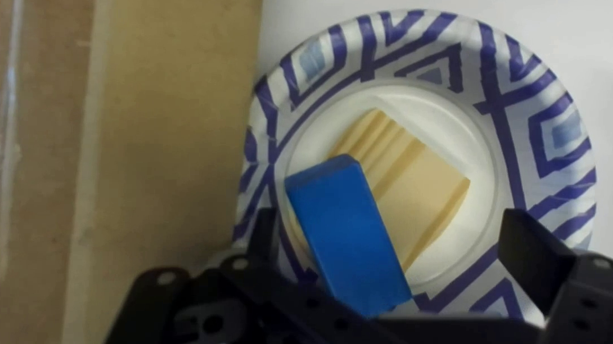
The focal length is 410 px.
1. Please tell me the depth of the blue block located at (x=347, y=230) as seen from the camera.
about 6.5 inches
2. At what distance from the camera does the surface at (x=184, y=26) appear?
about 4.7 inches
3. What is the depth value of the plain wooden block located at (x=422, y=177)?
about 7.6 inches
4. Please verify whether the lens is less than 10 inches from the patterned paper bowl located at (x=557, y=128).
yep
